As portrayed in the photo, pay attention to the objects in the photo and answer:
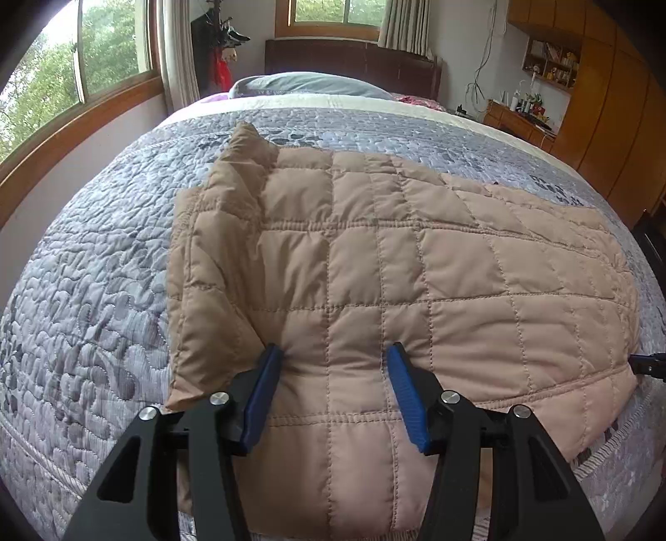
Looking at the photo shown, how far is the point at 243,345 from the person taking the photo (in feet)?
0.344

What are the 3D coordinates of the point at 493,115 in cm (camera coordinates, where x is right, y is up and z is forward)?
(183.0, 190.1, 200.7)

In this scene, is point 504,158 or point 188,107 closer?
point 504,158

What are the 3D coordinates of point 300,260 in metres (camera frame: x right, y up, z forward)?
(-0.016, 0.011, 0.130)

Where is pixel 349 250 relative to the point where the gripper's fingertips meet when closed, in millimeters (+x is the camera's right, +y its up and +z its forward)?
(9, 52, 5)

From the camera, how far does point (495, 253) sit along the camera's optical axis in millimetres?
139

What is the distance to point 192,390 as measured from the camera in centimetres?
8.5

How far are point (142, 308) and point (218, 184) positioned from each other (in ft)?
0.348

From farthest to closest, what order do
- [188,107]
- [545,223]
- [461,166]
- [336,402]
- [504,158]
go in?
[188,107] → [504,158] → [461,166] → [545,223] → [336,402]

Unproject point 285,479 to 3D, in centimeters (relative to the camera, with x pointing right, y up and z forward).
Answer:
(-1.9, -7.8, 7.9)

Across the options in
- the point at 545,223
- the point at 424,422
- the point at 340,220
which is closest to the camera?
the point at 424,422

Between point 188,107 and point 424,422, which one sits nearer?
point 424,422

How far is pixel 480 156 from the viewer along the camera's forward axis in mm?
371

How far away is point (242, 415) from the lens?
69mm

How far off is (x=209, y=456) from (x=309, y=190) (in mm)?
157

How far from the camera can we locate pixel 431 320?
0.113m

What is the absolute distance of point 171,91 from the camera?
1.108m

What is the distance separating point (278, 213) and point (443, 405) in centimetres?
13.1

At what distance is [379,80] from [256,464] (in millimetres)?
2897

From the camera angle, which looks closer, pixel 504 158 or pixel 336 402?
pixel 336 402

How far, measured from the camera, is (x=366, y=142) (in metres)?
0.333

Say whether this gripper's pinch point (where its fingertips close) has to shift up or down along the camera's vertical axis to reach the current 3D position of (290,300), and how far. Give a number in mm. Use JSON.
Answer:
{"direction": "up", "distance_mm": 26}

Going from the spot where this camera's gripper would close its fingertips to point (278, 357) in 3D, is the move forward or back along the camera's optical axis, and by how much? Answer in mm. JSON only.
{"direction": "back", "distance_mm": 25}

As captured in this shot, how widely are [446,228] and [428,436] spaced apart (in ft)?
0.415

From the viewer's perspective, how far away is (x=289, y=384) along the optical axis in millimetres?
103

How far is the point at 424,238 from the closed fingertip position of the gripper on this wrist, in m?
0.083

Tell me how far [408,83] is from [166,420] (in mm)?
2958
